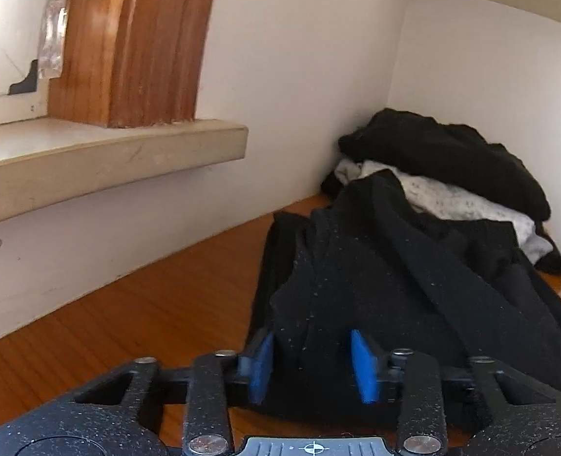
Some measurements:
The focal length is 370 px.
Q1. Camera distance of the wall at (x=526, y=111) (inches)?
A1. 23.2 inches.

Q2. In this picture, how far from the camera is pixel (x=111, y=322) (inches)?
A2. 8.4 inches.

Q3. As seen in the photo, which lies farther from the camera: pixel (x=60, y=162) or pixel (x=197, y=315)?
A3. Pixel (x=197, y=315).

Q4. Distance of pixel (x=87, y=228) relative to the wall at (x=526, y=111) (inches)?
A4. 29.9 inches.

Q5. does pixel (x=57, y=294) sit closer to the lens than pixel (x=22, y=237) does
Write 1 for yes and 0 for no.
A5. 0

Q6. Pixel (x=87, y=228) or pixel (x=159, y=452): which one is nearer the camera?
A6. Pixel (x=159, y=452).

